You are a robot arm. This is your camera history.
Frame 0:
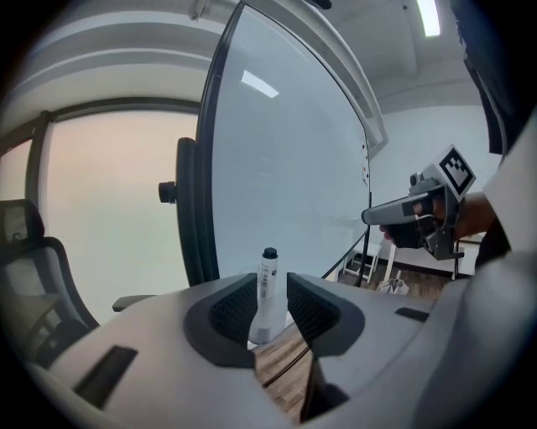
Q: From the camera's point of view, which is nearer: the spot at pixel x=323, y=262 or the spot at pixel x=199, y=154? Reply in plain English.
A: Checking the spot at pixel x=323, y=262 against the spot at pixel x=199, y=154, the one with less depth is the spot at pixel x=199, y=154.
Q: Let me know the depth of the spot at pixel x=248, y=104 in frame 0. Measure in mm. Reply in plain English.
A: Relative to the camera, the spot at pixel x=248, y=104 in frame 0 sits at a depth of 165 millimetres.
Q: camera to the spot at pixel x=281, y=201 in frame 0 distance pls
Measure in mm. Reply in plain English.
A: The camera depth at the spot at pixel x=281, y=201 in frame 0 is 227 millimetres.
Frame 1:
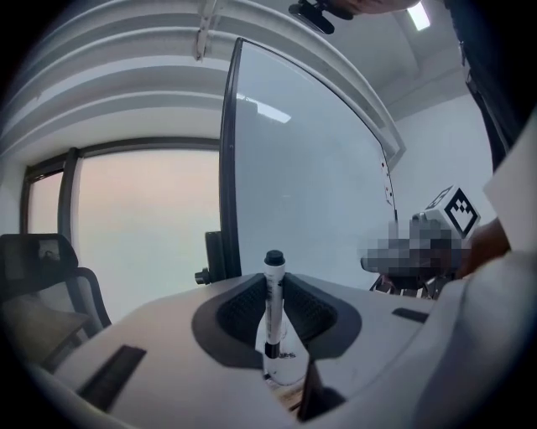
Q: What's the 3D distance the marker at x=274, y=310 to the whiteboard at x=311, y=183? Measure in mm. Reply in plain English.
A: Measured point to point, the marker at x=274, y=310 and the whiteboard at x=311, y=183 are 223 millimetres apart.
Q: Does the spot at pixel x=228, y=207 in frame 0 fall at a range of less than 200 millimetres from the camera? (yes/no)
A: yes
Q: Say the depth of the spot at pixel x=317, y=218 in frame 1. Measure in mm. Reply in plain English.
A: From the lens, the spot at pixel x=317, y=218 in frame 1 is about 244 millimetres away.
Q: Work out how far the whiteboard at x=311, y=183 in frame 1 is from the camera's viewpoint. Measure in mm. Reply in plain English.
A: The whiteboard at x=311, y=183 in frame 1 has a depth from the camera of 246 millimetres.
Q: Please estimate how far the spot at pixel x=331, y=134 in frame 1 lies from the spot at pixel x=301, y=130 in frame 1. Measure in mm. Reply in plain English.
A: The distance from the spot at pixel x=331, y=134 in frame 1 to the spot at pixel x=301, y=130 in frame 1 is 149 millimetres.
